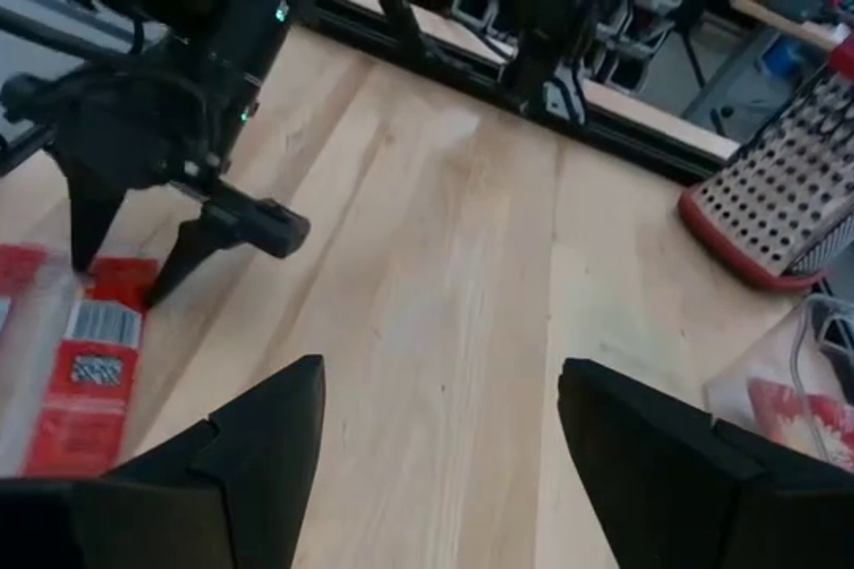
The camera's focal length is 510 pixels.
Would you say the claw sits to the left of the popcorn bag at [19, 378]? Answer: No.
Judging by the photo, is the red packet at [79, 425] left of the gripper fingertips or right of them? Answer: Left.
